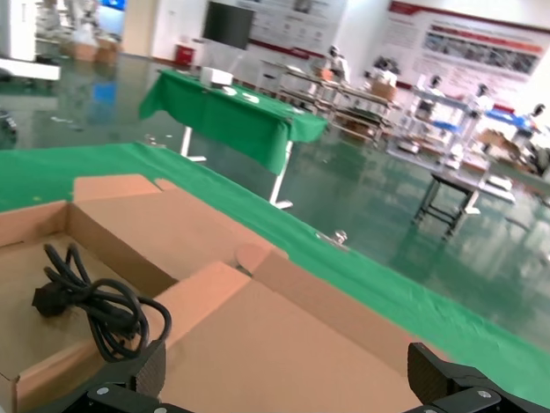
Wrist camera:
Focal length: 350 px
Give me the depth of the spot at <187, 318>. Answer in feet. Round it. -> Estimated at 1 ft.
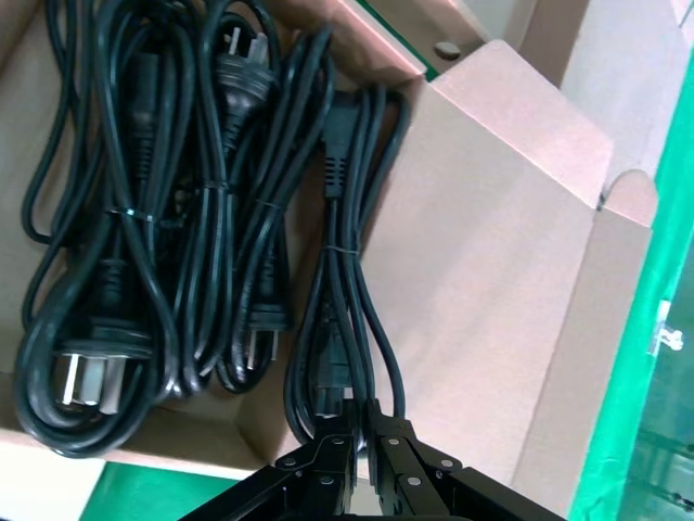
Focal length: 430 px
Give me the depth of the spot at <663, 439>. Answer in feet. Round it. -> Estimated at 7 ft.
